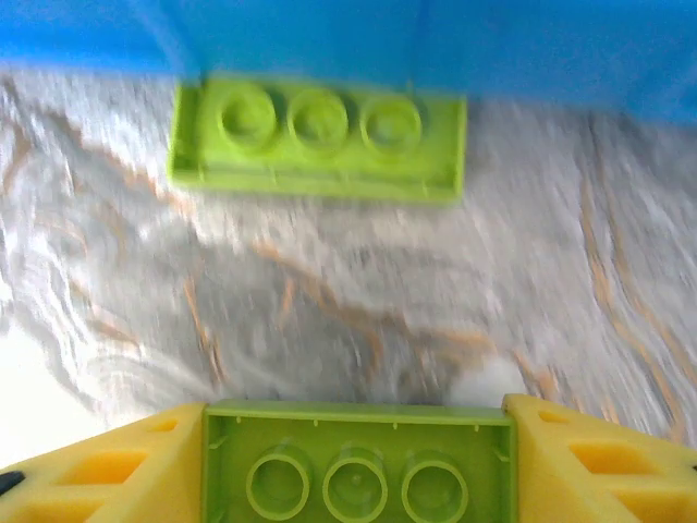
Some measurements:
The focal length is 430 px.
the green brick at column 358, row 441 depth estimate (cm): 8.7
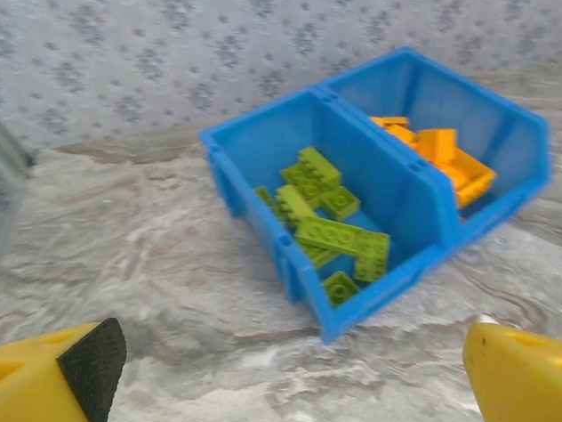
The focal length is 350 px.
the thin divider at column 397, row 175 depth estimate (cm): 33.1
